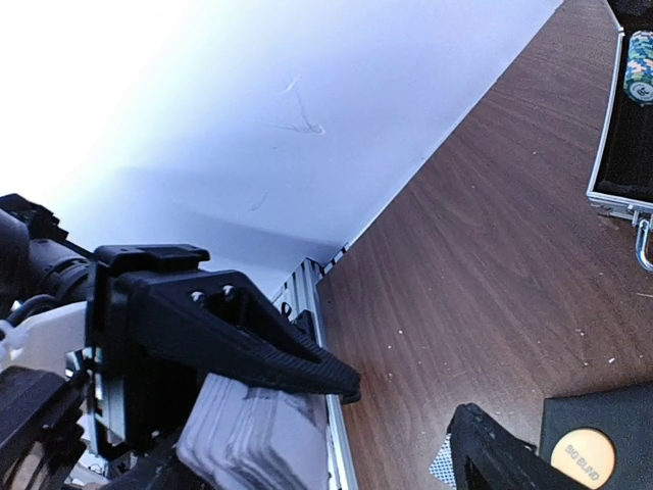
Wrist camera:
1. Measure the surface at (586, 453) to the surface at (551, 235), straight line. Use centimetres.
About 19.2 cm apart.
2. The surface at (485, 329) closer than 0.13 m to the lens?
nope
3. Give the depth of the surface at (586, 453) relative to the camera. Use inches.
Somewhere near 6.4 in.
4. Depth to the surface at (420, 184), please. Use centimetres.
Depth: 47.2 cm.
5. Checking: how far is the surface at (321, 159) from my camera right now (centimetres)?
53.7 cm or so.
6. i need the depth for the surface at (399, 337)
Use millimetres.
I'd say 385 mm.
